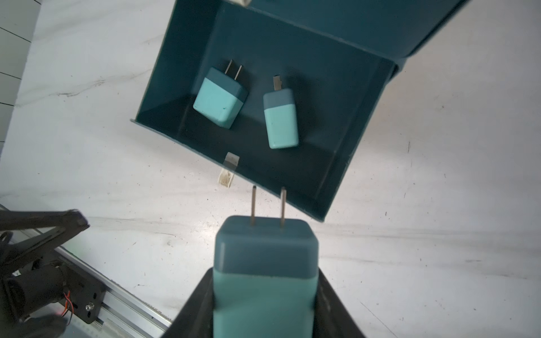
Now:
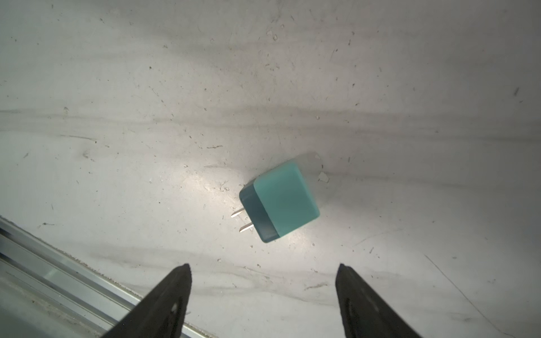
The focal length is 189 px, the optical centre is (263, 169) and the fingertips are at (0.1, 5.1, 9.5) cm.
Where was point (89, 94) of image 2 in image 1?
[174, 211]
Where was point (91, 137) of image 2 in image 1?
[172, 234]
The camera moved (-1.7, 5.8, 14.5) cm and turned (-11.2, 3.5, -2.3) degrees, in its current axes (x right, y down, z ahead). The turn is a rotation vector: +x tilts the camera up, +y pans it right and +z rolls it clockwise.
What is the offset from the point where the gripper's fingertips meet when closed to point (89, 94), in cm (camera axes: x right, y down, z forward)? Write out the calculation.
In image 1: (174, 211)
Lens distortion: small, but non-square pixels can throw off triangulation
Depth by eye ~ 16.3 cm
Right of the camera ~ -15.0 cm
Down from the camera ~ -6.0 cm
Offset = (right, down, depth) - fingertips = (-15.0, -6.0, 16.3) - (0.1, 5.1, 9.5) = (-15.1, -11.1, 6.8) cm
Between the fingers? no
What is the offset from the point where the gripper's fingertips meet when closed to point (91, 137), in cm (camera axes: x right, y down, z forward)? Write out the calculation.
In image 1: (172, 234)
Lens distortion: small
With the camera's turn undone = (172, 234) rotated by (11.2, -3.5, 2.3) degrees = (160, 192)
Parallax in x = 160 - 91 = 69 px
Pixels from centre = 160 - 263 = -103 px
Depth = (focal length * move right - pixels from centre * move ahead) / parallax = (189 * (-1.7) - (-103) * 14.5) / 69 = (-321.3 - (-1493.5)) / 69 = 1172.2 / 69 = 17.0 cm
Right of the camera ~ -15.5 cm
Down from the camera ~ -2.6 cm
Offset = (right, down, depth) - fingertips = (-15.5, -2.6, 17.0) - (0.1, 5.1, 9.5) = (-15.6, -7.7, 7.5) cm
Between the fingers? no
